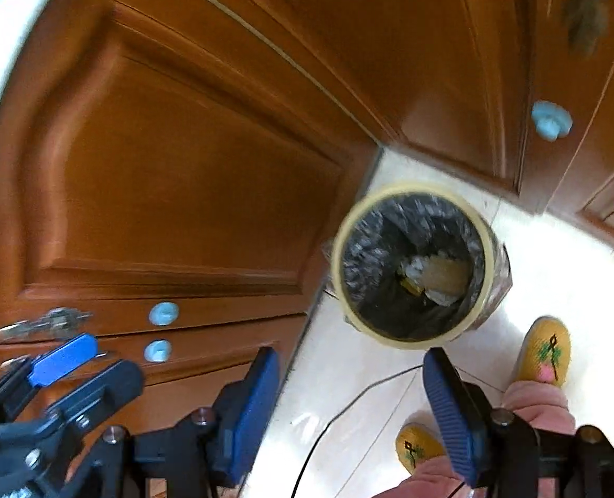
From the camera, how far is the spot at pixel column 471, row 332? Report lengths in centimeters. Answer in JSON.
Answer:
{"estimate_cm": 58.3}
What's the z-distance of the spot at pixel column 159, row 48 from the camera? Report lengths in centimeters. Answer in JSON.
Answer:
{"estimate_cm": 25.7}
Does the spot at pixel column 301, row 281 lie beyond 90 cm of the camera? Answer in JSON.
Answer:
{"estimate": false}
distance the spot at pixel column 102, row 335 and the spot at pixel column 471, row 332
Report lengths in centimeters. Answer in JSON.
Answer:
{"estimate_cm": 65.0}
